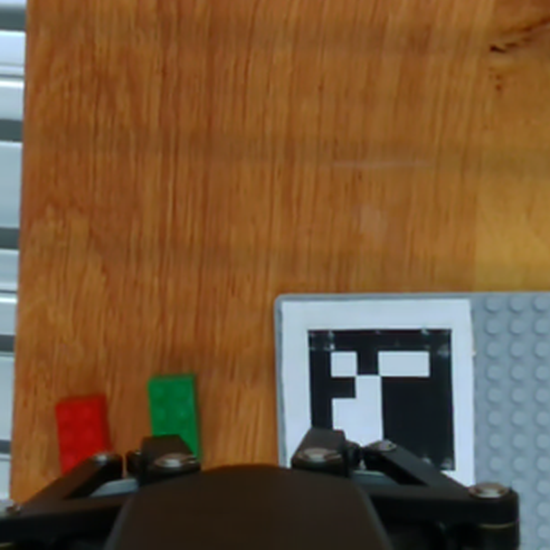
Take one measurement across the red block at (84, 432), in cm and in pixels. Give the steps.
Physical size: about 1.9 cm
Endpoints: (57, 436), (109, 430)
Apparent size = sqrt((109 - 57)^2 + (436 - 430)^2) = 52 px
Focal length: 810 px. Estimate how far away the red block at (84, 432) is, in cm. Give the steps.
Distance from the camera = focal length * physical size / apparent size = 810 * 1.9 / 52 = 29.6 cm
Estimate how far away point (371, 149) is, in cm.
28.6
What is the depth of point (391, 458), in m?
0.16
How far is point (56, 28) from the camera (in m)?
0.29
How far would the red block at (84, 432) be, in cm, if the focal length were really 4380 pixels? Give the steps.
Distance from the camera = focal length * physical size / apparent size = 4380 * 1.9 / 52 = 160.0 cm
